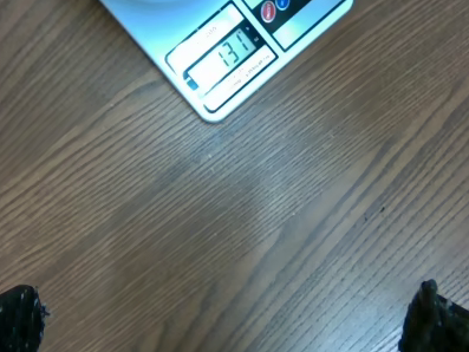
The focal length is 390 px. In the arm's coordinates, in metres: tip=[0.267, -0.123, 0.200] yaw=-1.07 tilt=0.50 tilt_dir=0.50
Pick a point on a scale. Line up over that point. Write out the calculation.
Scale: at (221, 30)
Where the gripper would land: (227, 227)
Offset right in the image: about -0.006 m
Offset up in the image: about 0.149 m
Image right, in the arm's axes = (cos(yaw), sin(yaw)) = (cos(-1.07), sin(-1.07)) = (0.480, -0.877)
Image up, in the arm's axes = (-sin(yaw), cos(yaw)) = (0.877, 0.480)
Move = offset right * image right + offset up * image up = -0.006 * (0.480, -0.877) + 0.149 * (0.877, 0.480) = (0.128, 0.077) m
Goal = tip + move = (0.267, -0.123) + (0.128, 0.077) = (0.395, -0.046) m
Distance to move = sqrt(0.128^2 + 0.077^2) = 0.149 m
Already lined up (within 0.02 m)? 0.149 >= 0.02, so no
